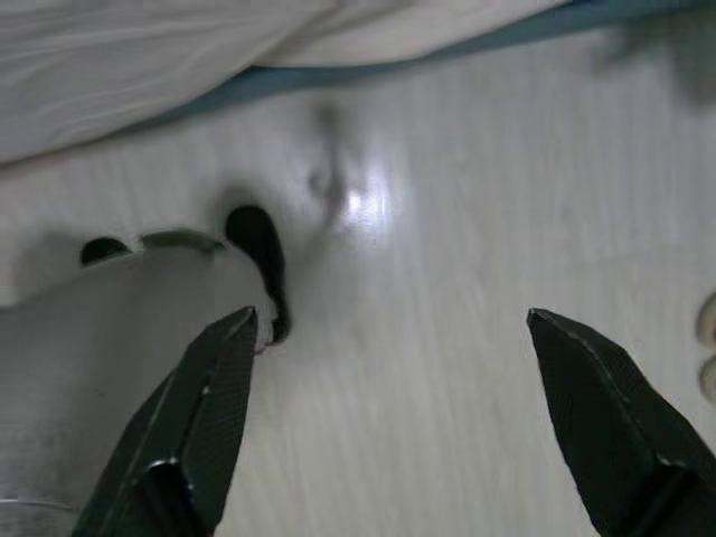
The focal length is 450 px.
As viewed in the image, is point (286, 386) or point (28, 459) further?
point (286, 386)

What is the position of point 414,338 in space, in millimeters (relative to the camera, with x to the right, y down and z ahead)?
(80, 108, 644)

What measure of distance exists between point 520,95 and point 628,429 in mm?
583

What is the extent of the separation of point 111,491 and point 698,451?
0.285 feet

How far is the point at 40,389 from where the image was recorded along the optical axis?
0.387 feet

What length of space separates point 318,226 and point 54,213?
1.049 ft

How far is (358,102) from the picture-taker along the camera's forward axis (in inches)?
21.87

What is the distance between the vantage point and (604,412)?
8.1 centimetres

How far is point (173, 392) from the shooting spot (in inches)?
3.11

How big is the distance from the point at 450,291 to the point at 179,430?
583 millimetres

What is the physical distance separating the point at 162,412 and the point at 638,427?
0.078 m

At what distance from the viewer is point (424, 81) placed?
22.10 inches

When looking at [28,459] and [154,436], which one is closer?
[154,436]

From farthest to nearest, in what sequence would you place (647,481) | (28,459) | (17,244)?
(17,244) → (28,459) → (647,481)

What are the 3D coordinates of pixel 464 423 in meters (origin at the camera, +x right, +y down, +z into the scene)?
(0.160, 0.242, 0.681)

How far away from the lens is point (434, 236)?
614 millimetres

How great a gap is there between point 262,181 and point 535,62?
376 mm

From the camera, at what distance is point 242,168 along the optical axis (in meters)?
0.570

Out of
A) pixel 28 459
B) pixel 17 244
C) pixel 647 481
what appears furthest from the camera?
pixel 17 244

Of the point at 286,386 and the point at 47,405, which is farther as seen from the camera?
the point at 286,386

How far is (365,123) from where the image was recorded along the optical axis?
565mm

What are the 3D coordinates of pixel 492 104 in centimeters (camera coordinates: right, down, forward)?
(17.2, -20.1, 57.9)

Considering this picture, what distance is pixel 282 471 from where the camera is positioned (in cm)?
66.3
